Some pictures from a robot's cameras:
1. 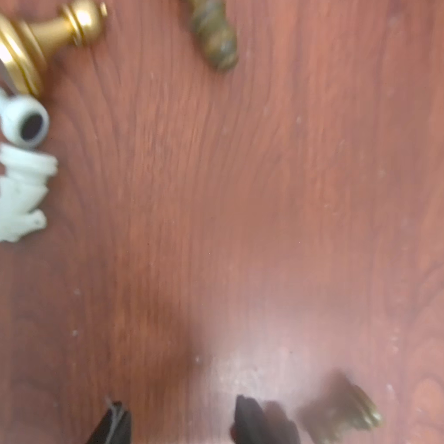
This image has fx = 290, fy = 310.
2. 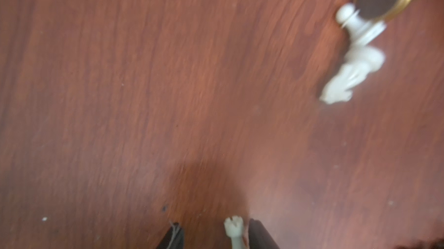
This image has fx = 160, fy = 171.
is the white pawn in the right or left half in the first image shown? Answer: Left.
